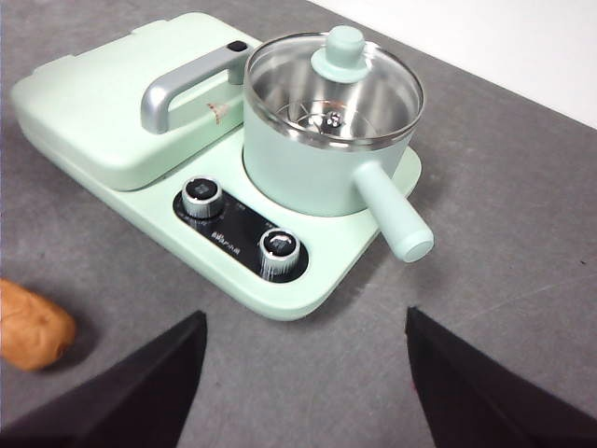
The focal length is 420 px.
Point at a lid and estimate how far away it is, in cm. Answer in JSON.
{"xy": [330, 89], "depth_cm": 39.5}
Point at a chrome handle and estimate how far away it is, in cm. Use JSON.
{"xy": [230, 56], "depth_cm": 40.5}
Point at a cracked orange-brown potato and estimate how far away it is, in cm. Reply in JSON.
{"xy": [38, 330], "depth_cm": 30.1}
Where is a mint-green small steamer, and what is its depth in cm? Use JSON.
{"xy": [86, 112], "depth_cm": 38.3}
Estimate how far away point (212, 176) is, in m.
0.40
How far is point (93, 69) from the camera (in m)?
0.42
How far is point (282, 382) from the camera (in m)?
0.34
